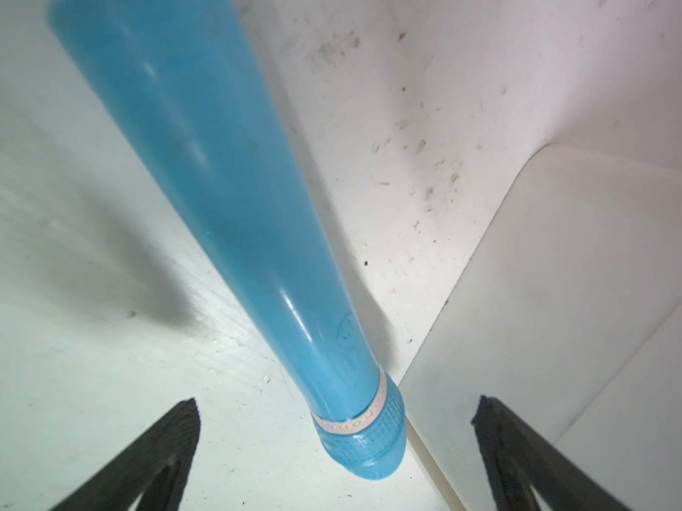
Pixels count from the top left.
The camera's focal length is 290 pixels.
Prompt: distance camera the surface at (293, 321)
Tell me briefly.
Response: The surface at (293, 321) sits about 3.3 inches away.

Prompt: Estimate the distance from the camera to the surface at (403, 270). Tell me briefly.
Response: About 5.8 inches from the camera.

Prompt: What's the straight distance from the surface at (465, 283) over to the surface at (375, 301)? Tell me briefly.
Response: About 2.3 inches, straight-line.

Prompt: Depth of the surface at (301, 486) from the viewer? Tell me briefly.
Response: Estimated at 8.2 inches.

Prompt: How much distance separates the camera from the surface at (465, 283)? Tell me briefly.
Response: Maybe 6.6 inches.

Prompt: Estimate how far the surface at (293, 321) lies from the surface at (580, 376) in the physical scene. Tell me briefly.
Response: Roughly 4.9 inches.

